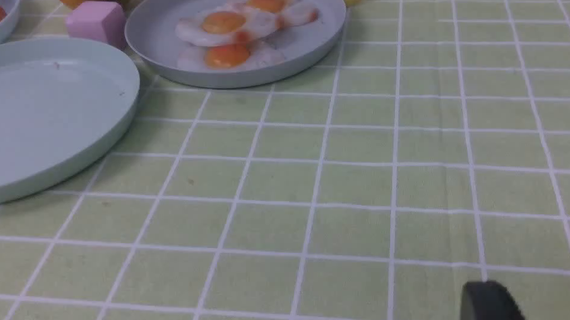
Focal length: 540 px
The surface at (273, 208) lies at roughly 32.7 centimeters from the camera.
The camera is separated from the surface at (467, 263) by 28.1 centimeters.
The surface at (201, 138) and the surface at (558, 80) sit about 26.7 centimeters from each other.
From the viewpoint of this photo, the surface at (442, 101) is 39.4 centimeters away.
